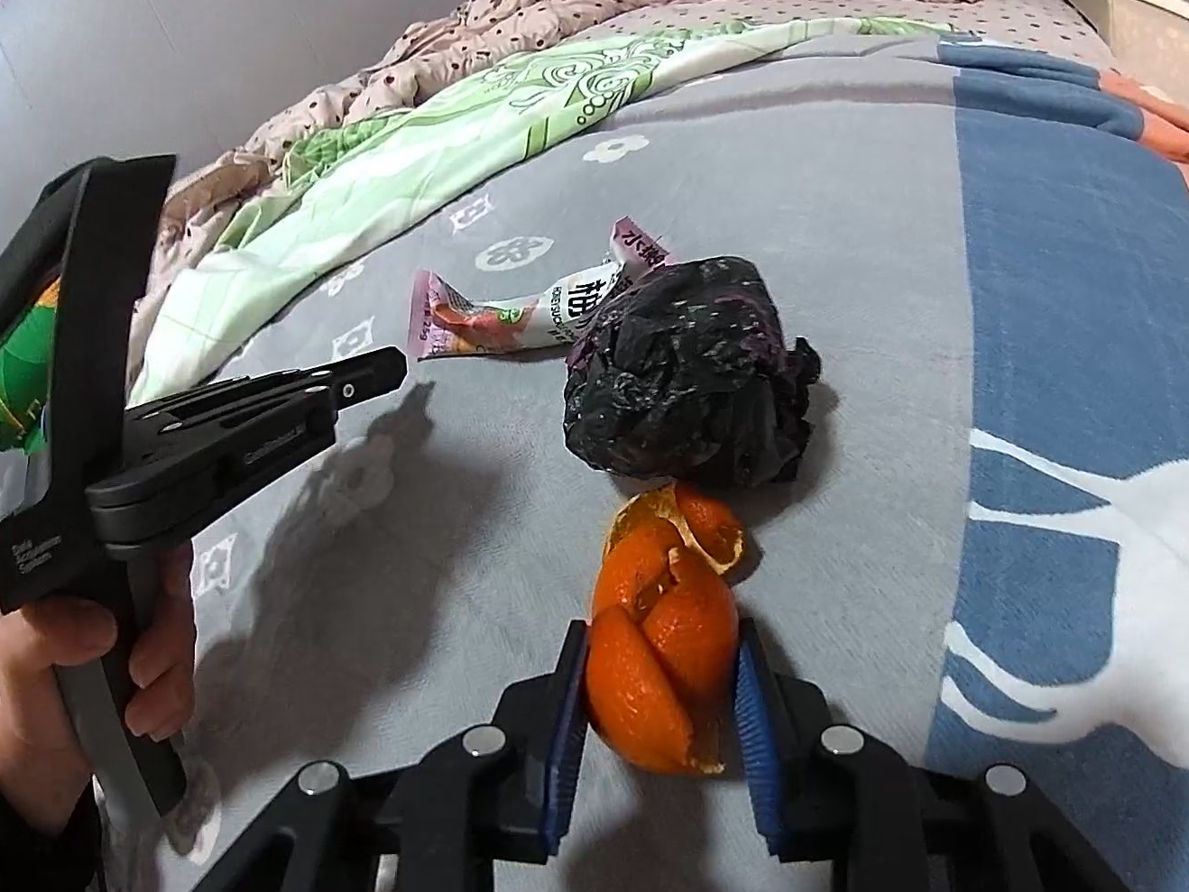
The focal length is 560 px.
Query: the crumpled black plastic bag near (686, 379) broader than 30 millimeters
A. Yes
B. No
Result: A. Yes
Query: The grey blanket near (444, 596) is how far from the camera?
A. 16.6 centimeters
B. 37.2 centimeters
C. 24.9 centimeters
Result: A. 16.6 centimeters
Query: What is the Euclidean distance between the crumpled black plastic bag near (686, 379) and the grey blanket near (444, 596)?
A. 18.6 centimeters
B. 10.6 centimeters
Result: B. 10.6 centimeters
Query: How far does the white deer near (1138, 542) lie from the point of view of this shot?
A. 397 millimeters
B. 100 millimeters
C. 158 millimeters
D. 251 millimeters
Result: B. 100 millimeters
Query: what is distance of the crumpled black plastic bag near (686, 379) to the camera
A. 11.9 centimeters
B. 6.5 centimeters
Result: A. 11.9 centimeters
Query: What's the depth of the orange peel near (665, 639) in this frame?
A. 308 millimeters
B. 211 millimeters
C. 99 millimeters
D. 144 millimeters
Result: C. 99 millimeters
